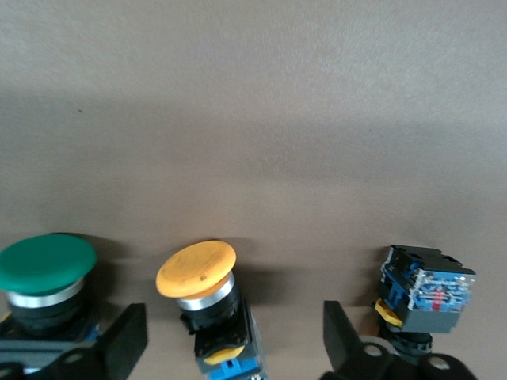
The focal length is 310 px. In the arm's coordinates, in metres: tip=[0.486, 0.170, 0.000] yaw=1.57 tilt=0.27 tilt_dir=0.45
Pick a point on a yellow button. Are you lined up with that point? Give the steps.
Yellow button: pixel (196, 268)
Spot straight below the gripper: (236, 309)
Offset right in the picture: about -0.018 m
Offset up in the picture: about 0.034 m
Picture right, in the arm's axes = (cos(yaw), sin(yaw)) = (cos(1.57), sin(1.57)) = (0.001, 1.000)
Picture up, in the arm's axes = (-sin(yaw), cos(yaw)) = (-1.000, 0.001)
Move = offset right * picture right + offset up * picture up = -0.018 * (0.001, 1.000) + 0.034 * (-1.000, 0.001) = (-0.034, -0.018) m
New position = tip + move = (0.486, 0.170) + (-0.034, -0.018) = (0.452, 0.152) m
Distance to move = sqrt((-0.034)^2 + (-0.018)^2) = 0.038 m
Lined up (within 0.02 m)? 0.038 >= 0.02, so no
